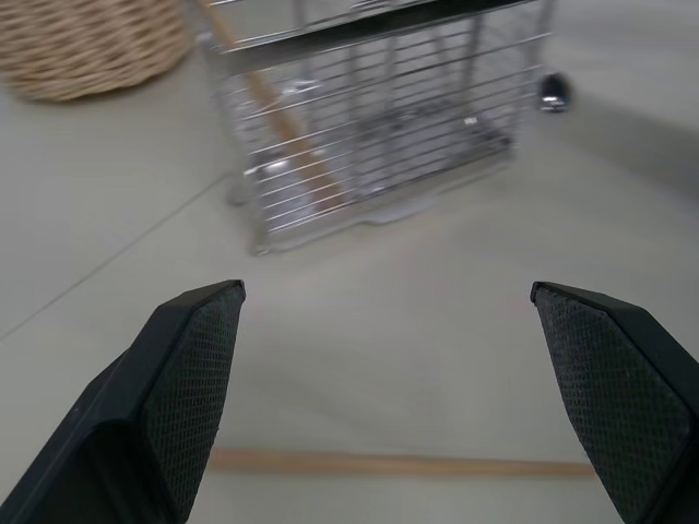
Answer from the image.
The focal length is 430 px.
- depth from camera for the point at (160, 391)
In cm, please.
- 6.1 centimeters.
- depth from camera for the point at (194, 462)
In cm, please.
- 7.0 centimeters.
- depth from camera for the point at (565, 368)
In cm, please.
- 8.9 centimeters.
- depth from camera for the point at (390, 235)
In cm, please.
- 29.1 centimeters.
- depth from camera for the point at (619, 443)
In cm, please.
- 7.0 centimeters.
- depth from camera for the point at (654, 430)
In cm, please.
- 6.2 centimeters.
